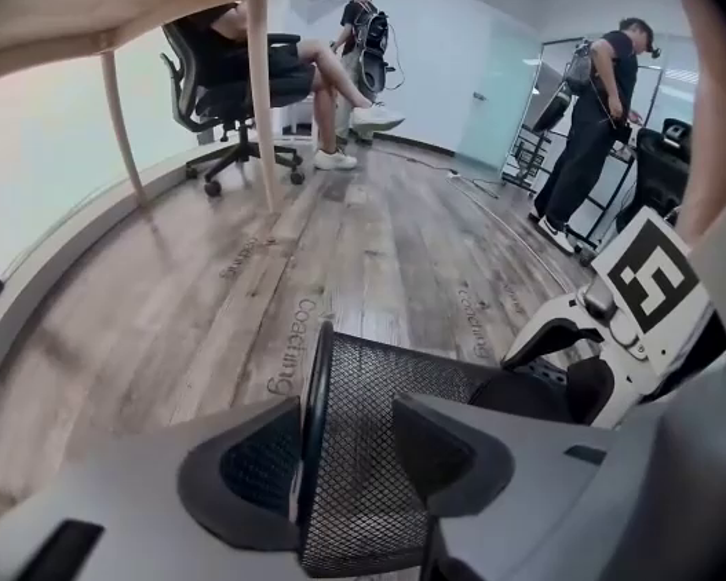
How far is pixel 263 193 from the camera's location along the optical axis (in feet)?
2.546

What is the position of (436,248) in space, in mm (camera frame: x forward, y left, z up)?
(684, -248, 143)

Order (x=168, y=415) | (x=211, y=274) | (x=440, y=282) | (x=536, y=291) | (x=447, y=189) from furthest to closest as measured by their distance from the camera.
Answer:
(x=447, y=189)
(x=536, y=291)
(x=440, y=282)
(x=211, y=274)
(x=168, y=415)

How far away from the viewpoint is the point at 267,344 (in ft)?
1.125

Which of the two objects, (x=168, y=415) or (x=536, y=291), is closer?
(x=168, y=415)

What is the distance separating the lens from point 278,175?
0.957 meters

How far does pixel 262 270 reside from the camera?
0.465 metres

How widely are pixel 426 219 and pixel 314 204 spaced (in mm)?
462

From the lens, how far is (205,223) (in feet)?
1.851

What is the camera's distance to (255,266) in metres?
0.472

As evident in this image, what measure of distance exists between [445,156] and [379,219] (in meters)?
2.885

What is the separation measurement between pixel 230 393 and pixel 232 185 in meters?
0.944

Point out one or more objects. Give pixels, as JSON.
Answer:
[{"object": "seated person", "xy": [285, 62]}, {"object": "wastebasket", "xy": [365, 452]}]

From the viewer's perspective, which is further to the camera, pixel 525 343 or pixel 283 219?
pixel 283 219

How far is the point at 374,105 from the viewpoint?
0.815m

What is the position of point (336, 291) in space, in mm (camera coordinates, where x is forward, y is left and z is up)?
(466, 59, -1)

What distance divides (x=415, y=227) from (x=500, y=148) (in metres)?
3.093

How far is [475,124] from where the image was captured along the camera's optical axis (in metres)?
2.446
